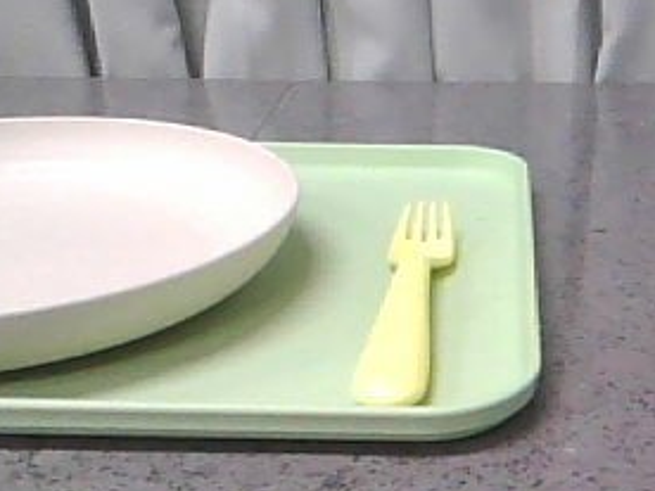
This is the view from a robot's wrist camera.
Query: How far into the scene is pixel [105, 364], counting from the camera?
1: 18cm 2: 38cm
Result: 2
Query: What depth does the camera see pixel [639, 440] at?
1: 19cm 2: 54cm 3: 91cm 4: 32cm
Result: 4
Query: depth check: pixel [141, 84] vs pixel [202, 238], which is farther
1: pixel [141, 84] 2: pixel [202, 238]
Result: 1
